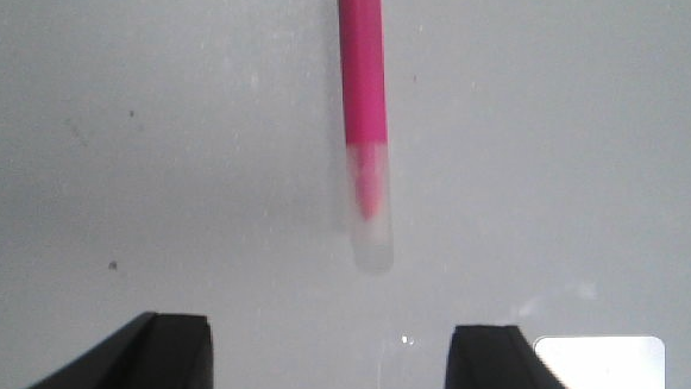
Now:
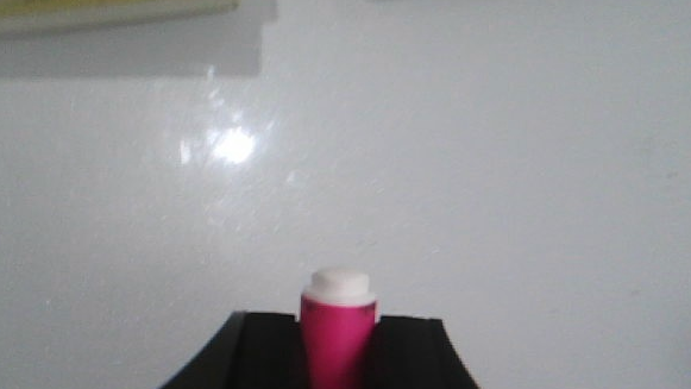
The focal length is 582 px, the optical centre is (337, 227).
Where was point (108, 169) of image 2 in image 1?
out of view
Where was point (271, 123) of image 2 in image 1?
out of view
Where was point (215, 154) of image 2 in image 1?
out of view
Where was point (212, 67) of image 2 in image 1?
out of view
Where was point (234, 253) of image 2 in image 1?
out of view
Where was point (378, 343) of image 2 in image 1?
on the gripper
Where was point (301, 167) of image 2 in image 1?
out of view
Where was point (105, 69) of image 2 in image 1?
out of view
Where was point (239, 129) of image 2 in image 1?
out of view
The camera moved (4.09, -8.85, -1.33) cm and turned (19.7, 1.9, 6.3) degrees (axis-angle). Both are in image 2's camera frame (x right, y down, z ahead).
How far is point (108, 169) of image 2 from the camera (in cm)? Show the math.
In image 1: out of view, so can't triangulate
Depth ≈ 28.7 cm
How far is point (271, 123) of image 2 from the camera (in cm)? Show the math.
In image 1: out of view, so can't triangulate
Depth ≈ 29.4 cm
